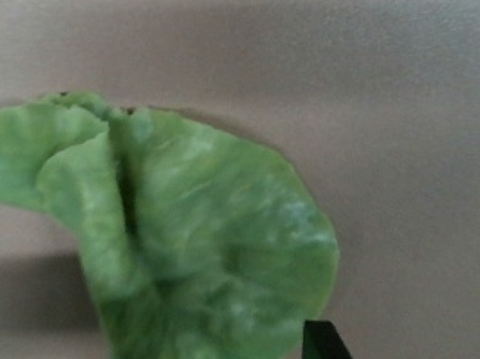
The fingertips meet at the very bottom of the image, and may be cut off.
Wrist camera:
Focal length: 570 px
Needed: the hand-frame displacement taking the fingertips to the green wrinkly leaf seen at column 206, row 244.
22 millimetres to the right; 24 millimetres up; 21 millimetres forward

